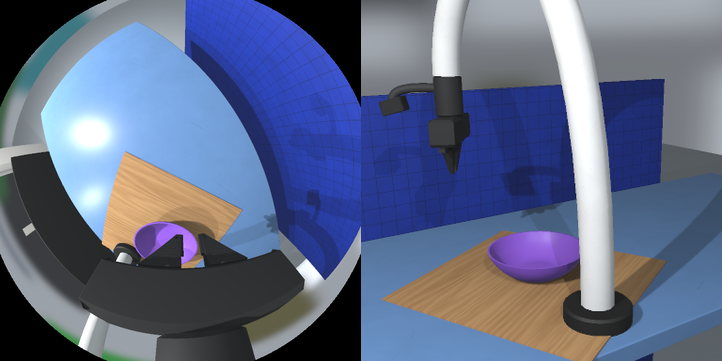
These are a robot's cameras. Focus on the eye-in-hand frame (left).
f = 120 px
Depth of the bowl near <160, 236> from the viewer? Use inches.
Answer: 11.2
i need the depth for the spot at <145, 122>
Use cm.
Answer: 22.7
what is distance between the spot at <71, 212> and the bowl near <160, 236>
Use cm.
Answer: 57.6
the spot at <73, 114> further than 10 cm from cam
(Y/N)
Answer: Y
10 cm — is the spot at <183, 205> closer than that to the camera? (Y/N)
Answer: N
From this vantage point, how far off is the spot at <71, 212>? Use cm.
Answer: 45.6
